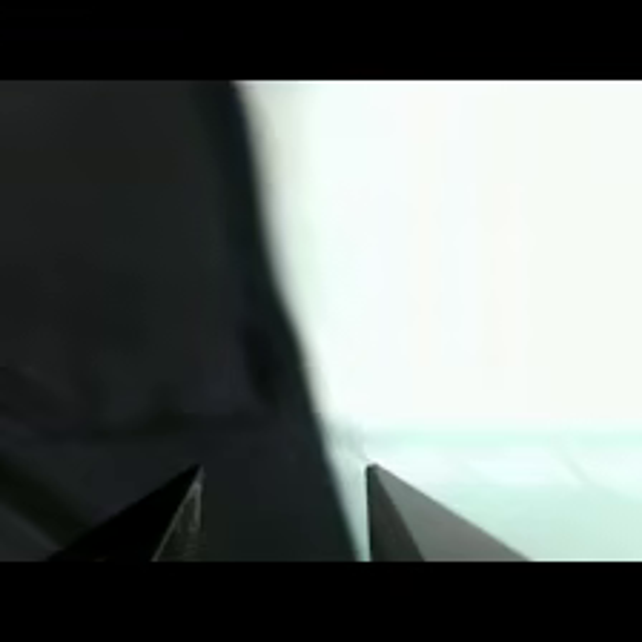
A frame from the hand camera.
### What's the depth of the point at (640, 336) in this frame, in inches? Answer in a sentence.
That's 7.7 in.

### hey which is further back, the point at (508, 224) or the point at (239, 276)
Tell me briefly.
The point at (239, 276), I'd say.

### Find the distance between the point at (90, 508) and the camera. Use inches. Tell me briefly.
Estimated at 14.3 in.

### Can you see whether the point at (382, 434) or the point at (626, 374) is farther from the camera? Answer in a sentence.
The point at (382, 434) is more distant.

